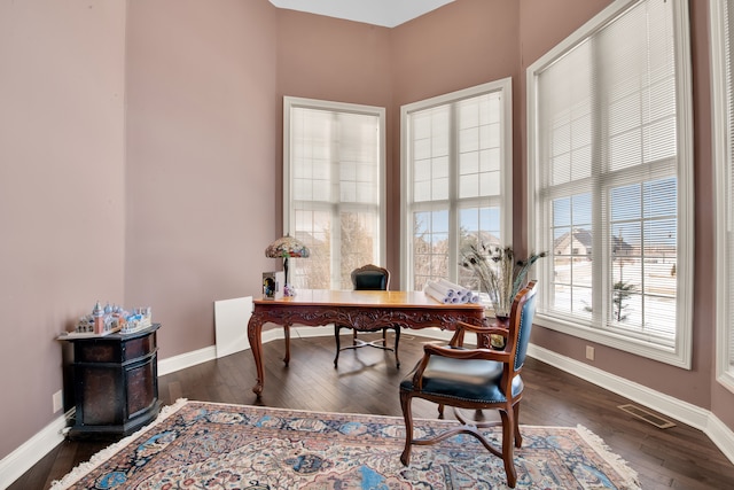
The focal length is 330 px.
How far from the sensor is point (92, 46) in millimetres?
2451

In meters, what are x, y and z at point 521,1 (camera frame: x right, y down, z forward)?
(1.80, -2.84, 3.85)

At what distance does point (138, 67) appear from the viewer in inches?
117

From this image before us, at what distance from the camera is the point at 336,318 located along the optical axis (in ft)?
8.29

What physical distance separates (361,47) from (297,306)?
401cm

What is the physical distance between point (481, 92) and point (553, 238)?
2.01 meters

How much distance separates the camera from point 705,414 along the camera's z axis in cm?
219

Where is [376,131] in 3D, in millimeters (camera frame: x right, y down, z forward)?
(144, -1673, 4855)

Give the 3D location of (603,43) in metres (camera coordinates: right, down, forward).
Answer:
(2.14, -1.82, 2.97)

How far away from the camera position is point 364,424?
7.32ft

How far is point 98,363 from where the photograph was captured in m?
2.12

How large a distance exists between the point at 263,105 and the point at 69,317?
3.16 m

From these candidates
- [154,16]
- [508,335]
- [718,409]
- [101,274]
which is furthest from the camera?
[154,16]

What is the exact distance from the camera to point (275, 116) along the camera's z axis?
4453 millimetres

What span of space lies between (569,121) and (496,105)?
1.02 metres

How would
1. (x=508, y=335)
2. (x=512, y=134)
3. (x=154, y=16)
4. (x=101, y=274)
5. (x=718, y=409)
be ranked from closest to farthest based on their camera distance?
(x=508, y=335) < (x=718, y=409) < (x=101, y=274) < (x=154, y=16) < (x=512, y=134)

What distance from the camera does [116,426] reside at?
211 cm

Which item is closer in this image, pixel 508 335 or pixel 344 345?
pixel 508 335

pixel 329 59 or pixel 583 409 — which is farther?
pixel 329 59

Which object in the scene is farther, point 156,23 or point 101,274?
point 156,23

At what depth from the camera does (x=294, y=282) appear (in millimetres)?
4570

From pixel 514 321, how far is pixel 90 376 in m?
2.61

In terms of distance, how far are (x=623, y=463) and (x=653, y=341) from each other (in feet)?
3.87
